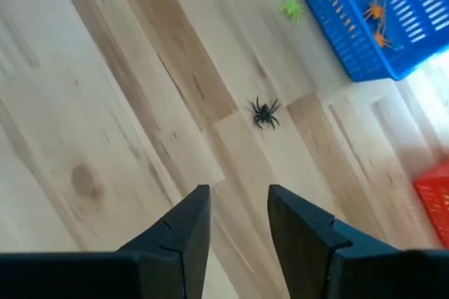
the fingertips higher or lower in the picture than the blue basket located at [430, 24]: lower
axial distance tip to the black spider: 17 centimetres
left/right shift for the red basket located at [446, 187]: 21 centimetres to the right
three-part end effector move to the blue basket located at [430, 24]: 21 centimetres to the right, then 8 centimetres up, then 21 centimetres forward
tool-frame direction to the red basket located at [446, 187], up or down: down
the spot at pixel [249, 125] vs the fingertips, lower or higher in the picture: higher
